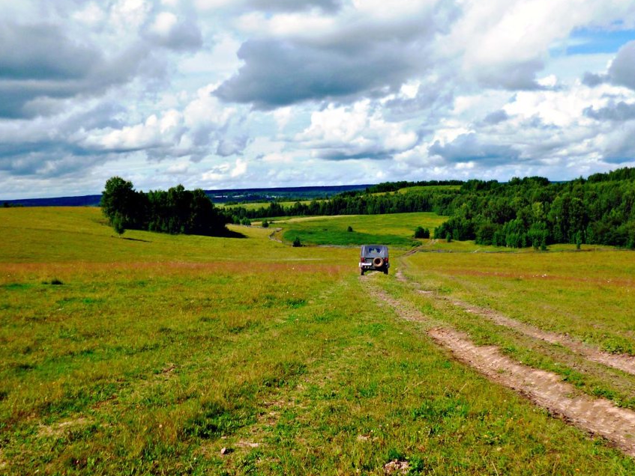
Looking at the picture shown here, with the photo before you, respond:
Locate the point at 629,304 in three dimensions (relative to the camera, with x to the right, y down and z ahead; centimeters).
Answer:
(1820, 397, 2494)

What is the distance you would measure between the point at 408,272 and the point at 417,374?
128ft

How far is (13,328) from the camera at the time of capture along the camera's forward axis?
1626cm

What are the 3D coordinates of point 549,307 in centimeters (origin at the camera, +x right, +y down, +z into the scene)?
(1327, 403, 2432)

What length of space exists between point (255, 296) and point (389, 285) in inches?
513

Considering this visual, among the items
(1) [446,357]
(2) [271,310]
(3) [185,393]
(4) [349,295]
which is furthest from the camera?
(4) [349,295]

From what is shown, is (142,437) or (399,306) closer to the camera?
(142,437)

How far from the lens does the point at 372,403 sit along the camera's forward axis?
999cm

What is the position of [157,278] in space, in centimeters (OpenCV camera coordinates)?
(-1279, 331, 3252)

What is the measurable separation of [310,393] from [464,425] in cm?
379

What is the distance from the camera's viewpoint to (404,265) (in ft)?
211

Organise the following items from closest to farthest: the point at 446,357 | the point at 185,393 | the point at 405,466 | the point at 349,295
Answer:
the point at 405,466 → the point at 185,393 → the point at 446,357 → the point at 349,295

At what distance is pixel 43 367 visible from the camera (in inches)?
480

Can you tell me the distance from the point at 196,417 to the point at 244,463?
82.2 inches

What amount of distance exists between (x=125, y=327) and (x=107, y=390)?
6.90 metres

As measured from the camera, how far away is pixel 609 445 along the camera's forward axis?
8.18 metres

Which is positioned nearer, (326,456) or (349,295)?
(326,456)

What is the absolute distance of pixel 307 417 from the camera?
936 centimetres

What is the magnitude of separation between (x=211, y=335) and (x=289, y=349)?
3.76 m

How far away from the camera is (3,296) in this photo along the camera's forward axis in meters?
22.8

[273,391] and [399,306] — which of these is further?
[399,306]

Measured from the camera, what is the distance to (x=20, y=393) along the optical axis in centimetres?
1000

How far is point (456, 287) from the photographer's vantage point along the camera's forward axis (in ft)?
110
